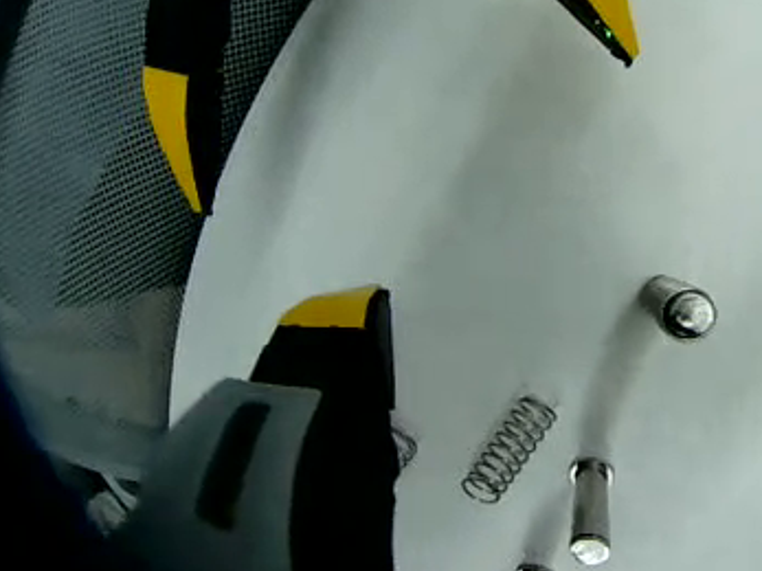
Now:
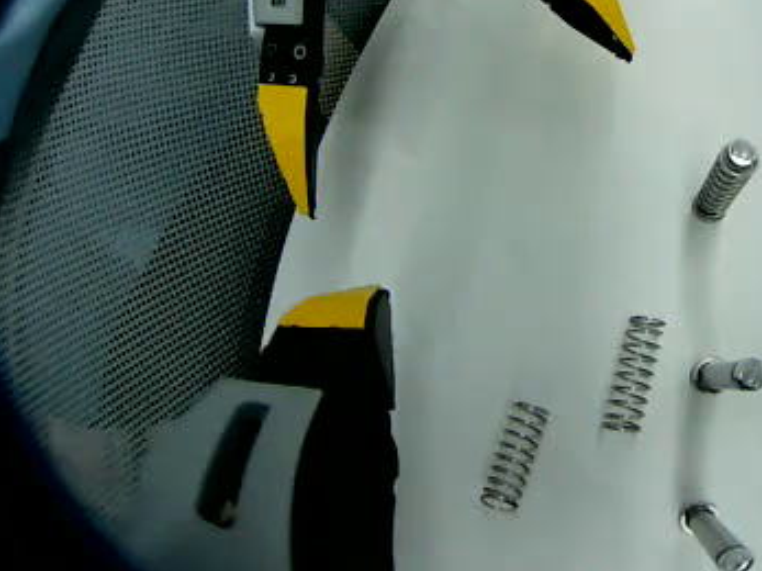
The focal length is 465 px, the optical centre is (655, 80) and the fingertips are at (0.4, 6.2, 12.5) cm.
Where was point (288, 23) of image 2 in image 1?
out of view
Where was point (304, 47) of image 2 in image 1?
[190, 21]
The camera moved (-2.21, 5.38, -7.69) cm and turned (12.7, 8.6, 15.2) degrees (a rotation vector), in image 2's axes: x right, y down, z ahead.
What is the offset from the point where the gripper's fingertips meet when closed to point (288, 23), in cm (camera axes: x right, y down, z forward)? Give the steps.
Match in image 1: out of view, so can't triangulate
Depth by eye: about 13.1 cm
Right of the camera: about -13.5 cm
Down from the camera: about -2.1 cm
Offset = (right, down, depth) - fingertips = (-13.5, -2.1, 13.1) - (0.4, 6.2, 12.5) = (-13.9, -8.3, 0.6) cm
Would closing now pinch that exact spot? no
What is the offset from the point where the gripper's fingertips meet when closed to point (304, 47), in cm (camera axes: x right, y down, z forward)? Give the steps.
Match in image 1: (190, 21)
Lens distortion: too large to triangulate
Depth by eye: about 13.5 cm
Right of the camera: about -12.9 cm
Down from the camera: about -1.2 cm
Offset = (right, down, depth) - fingertips = (-12.9, -1.2, 13.5) - (0.4, 6.2, 12.5) = (-13.3, -7.4, 1.0) cm
Would closing now pinch that exact spot? no
